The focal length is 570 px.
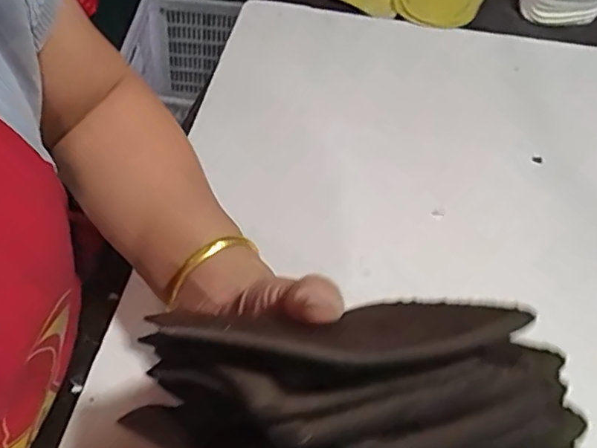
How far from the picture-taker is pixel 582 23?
2.336 feet

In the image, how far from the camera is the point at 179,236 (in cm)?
31.7

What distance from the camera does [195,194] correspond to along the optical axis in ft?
1.117

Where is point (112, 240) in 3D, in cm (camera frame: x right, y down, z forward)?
(-11.6, 1.1, 34.1)

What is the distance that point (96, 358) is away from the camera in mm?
355

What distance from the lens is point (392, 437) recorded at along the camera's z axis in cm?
15.9

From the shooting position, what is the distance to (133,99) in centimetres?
36.4

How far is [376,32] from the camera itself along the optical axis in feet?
2.101

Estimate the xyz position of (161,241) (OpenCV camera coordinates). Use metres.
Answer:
(-0.079, 0.011, 0.320)

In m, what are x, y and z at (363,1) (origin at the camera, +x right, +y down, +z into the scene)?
(0.071, -0.254, 0.680)

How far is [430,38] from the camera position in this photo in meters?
0.637

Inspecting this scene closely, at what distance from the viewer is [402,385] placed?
0.534ft
